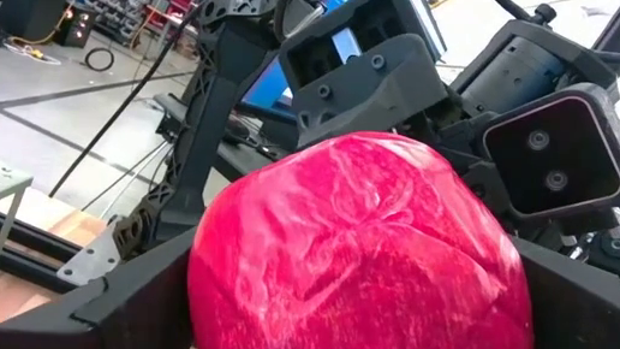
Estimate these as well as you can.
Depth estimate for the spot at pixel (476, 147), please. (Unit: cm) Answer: 17.5 cm
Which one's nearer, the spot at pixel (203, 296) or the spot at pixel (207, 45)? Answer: The spot at pixel (203, 296)
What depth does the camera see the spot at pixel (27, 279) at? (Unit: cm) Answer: 46.2 cm
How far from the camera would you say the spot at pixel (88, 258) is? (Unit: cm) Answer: 51.4 cm
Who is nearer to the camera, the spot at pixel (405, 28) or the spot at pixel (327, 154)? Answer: The spot at pixel (327, 154)
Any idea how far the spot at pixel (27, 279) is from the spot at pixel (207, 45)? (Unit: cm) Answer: 35.1 cm
